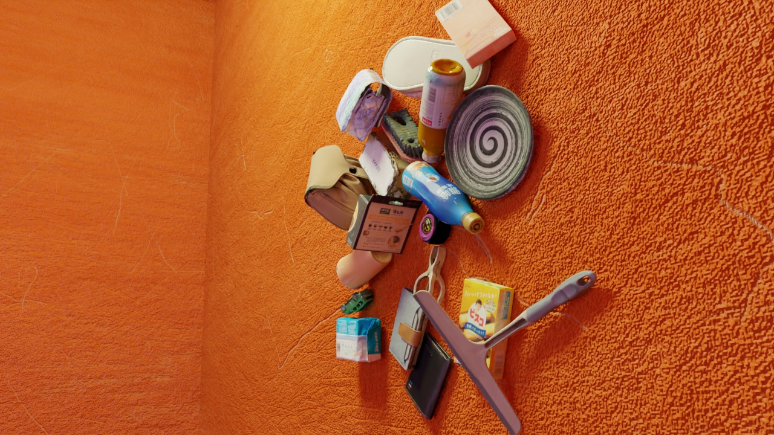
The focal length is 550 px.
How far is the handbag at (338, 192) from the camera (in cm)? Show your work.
Edge pixels: (313, 153), (372, 194)
Physical size ≈ 15.7 cm
Apparent size = √((372 - 313)² + (194 - 153)²) = 72 px
Distance from the camera = focal length × physical size / apparent size = 550 × 15.7 / 72 = 119.9 cm
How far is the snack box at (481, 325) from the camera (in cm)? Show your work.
Edge pixels: (507, 286), (494, 379)
Physical size ≈ 14.4 cm
Apparent size = √((507 - 494)² + (379 - 286)²) = 94 px
Distance from the camera = focal length × physical size / apparent size = 550 × 14.4 / 94 = 84.3 cm
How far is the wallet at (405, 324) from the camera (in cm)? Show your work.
Edge pixels: (413, 292), (397, 361)
Physical size ≈ 13.1 cm
Apparent size = √((413 - 397)² + (361 - 292)²) = 71 px
Distance from the camera = focal length × physical size / apparent size = 550 × 13.1 / 71 = 101.5 cm
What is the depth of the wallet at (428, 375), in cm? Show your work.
Edge pixels: (427, 332), (430, 418)
Physical size ≈ 15.4 cm
Apparent size = √((430 - 427)² + (418 - 332)²) = 86 px
Distance from the camera = focal length × physical size / apparent size = 550 × 15.4 / 86 = 98.5 cm
